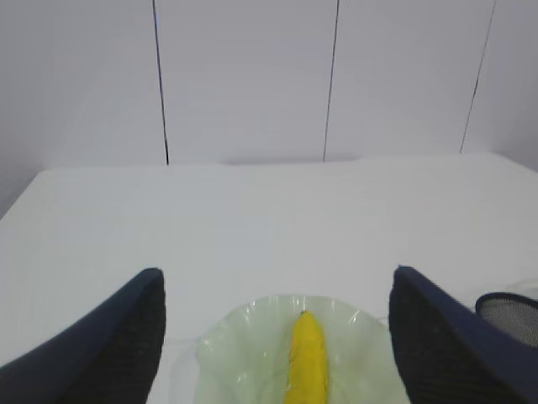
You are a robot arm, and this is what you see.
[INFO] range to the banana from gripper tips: 12 inches.
